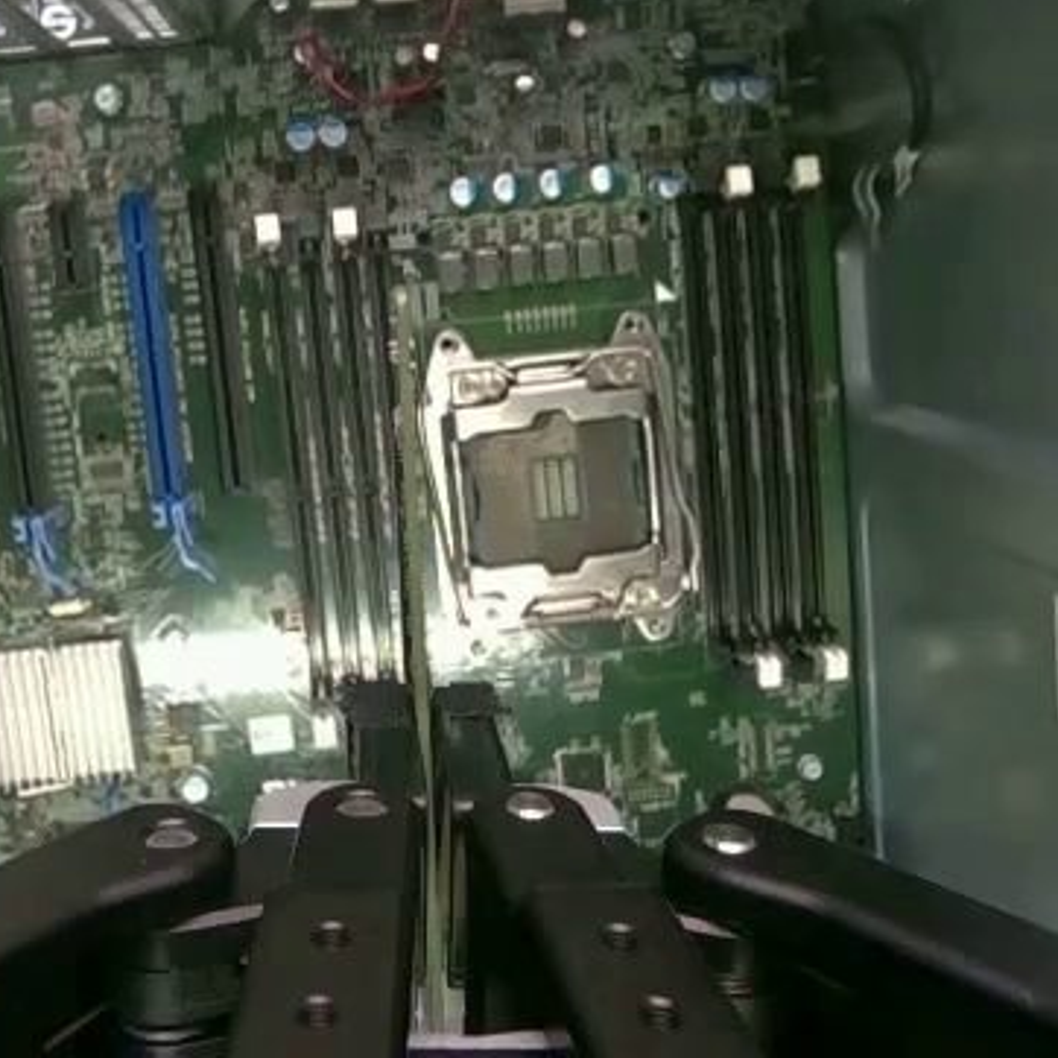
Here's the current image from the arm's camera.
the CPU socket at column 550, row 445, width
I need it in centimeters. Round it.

7 centimeters

